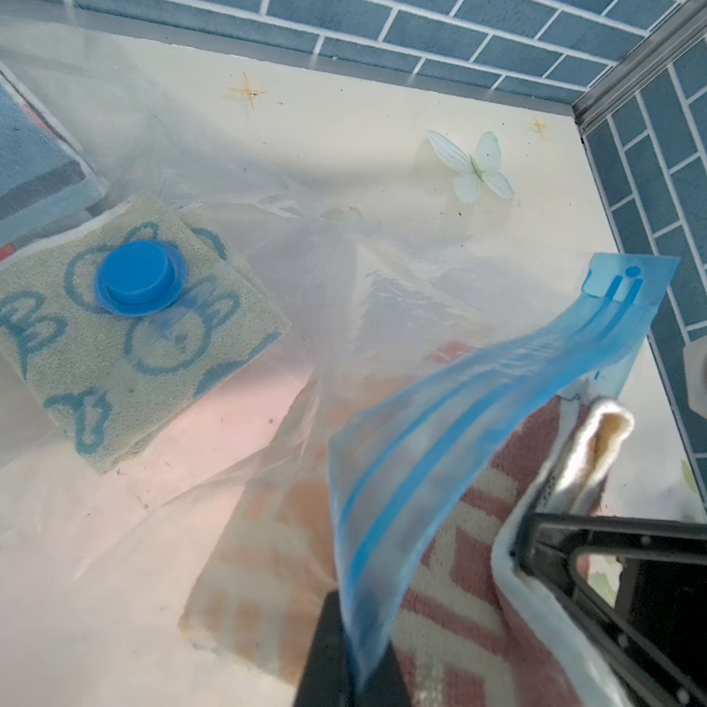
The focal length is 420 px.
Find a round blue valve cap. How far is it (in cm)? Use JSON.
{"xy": [143, 271], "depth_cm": 26.1}
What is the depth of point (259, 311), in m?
0.30
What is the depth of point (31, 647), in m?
0.23
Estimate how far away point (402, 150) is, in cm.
42.8
